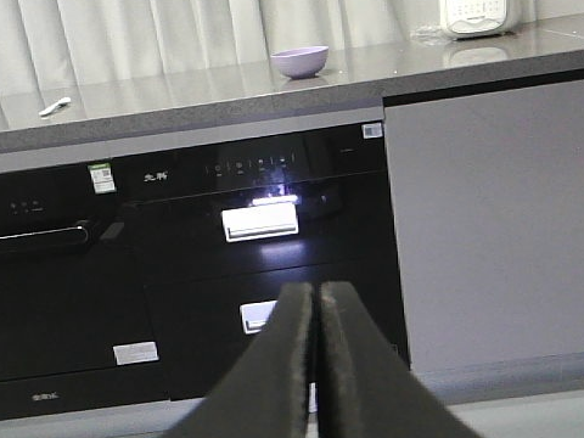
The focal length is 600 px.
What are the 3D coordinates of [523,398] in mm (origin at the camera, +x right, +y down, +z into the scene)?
(556, 429, 1477)

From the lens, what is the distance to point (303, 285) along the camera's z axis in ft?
0.374

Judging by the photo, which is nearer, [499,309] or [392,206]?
[392,206]

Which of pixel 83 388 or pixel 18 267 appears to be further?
pixel 83 388

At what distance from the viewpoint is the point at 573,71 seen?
3.842ft

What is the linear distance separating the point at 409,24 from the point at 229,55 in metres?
0.550

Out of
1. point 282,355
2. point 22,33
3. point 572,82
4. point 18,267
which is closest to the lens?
point 282,355

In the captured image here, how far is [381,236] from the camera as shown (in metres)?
1.343

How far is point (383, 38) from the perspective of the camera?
1.770 m

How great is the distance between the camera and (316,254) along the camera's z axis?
136.6 cm

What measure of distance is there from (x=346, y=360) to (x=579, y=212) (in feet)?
4.433

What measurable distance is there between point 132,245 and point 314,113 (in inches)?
19.76

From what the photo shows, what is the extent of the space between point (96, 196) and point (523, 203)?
918mm

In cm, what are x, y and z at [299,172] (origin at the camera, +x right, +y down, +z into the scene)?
(1.7, -10.0, 129.2)

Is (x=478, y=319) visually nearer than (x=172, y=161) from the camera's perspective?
No

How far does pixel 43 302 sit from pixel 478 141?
102.8 centimetres

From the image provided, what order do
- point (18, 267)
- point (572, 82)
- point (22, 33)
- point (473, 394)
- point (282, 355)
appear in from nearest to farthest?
point (282, 355)
point (572, 82)
point (18, 267)
point (473, 394)
point (22, 33)

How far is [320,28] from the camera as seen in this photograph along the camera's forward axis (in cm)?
177.3

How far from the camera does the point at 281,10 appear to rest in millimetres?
1776

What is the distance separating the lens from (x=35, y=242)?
4.419 feet

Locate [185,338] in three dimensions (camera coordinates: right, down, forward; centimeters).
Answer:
(-24.8, 27.9, 146.1)

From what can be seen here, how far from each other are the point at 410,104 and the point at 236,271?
537mm

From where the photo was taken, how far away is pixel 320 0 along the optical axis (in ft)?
5.742
